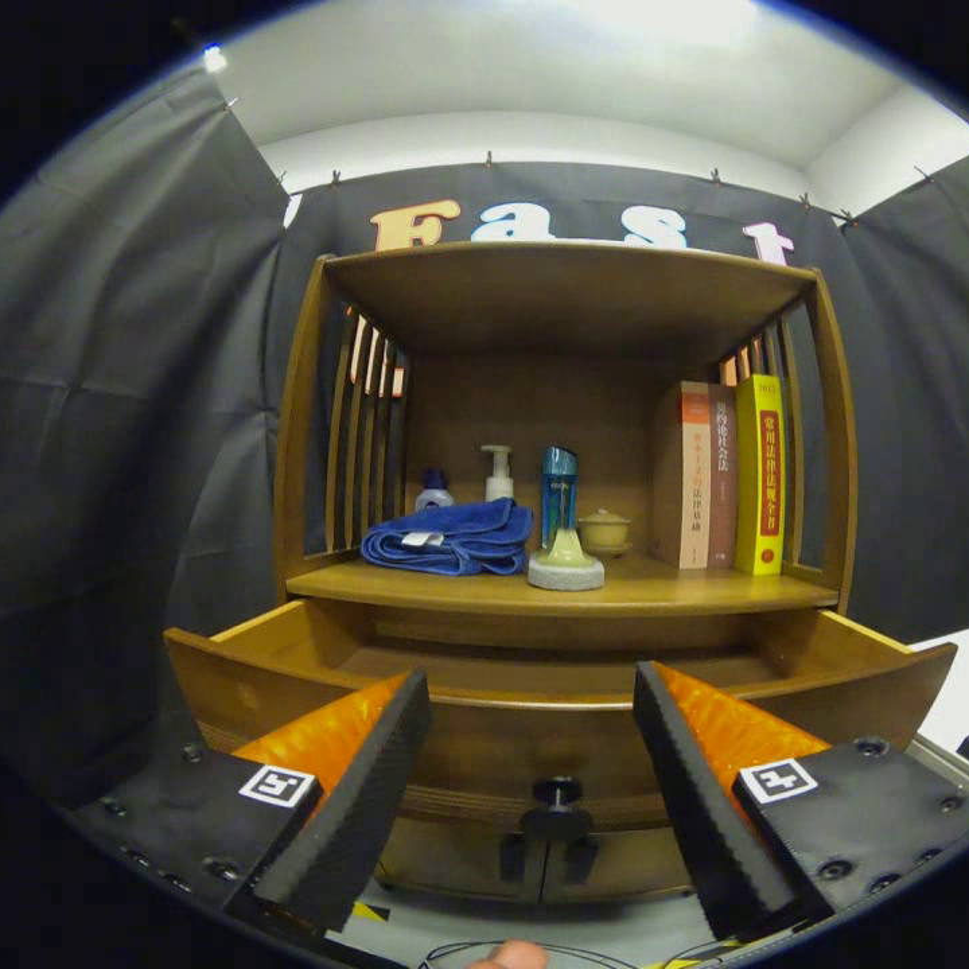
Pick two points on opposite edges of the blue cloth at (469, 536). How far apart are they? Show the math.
Actual size ~ 20.1 cm
Edge pixels: (363, 540), (529, 535)
Size in the image = sqrt((529 - 363)**2 + (540 - 535)**2) = 166 px
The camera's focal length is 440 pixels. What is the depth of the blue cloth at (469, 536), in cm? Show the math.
Distance from the camera = focal length * actual size / size in the image = 440 * 20.1 / 166 = 53.3 cm
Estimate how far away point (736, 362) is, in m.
0.651
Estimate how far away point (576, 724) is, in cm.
20.6
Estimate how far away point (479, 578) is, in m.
0.479
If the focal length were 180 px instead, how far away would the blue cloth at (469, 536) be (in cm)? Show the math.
Distance from the camera = focal length * actual size / size in the image = 180 * 20.1 / 166 = 21.8 cm
